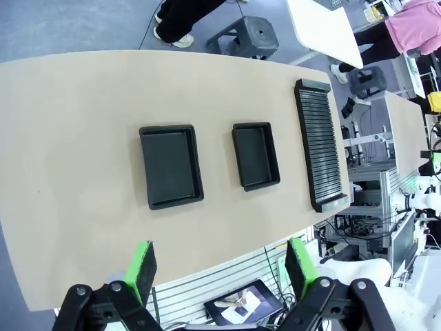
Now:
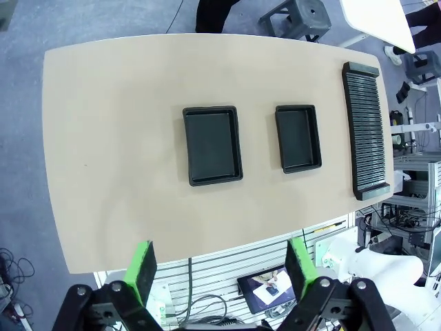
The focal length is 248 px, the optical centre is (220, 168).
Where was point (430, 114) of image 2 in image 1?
[375, 127]
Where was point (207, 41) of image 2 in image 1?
[164, 59]
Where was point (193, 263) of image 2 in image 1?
[157, 291]
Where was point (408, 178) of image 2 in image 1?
[359, 189]
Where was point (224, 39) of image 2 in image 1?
[181, 57]
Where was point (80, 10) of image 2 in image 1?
[32, 28]
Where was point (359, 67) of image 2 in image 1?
[311, 84]
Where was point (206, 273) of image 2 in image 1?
[171, 300]
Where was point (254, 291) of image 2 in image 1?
[223, 313]
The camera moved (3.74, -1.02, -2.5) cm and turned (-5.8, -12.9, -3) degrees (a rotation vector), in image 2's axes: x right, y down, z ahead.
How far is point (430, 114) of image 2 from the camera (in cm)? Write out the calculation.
Same point in image 1: (375, 127)
Lens distortion: too large to triangulate
Depth by eye ≈ 235.9 cm
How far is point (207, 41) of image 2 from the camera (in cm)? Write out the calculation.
Same point in image 1: (164, 59)
Lens distortion: too large to triangulate
Depth by eye ≈ 61.9 cm
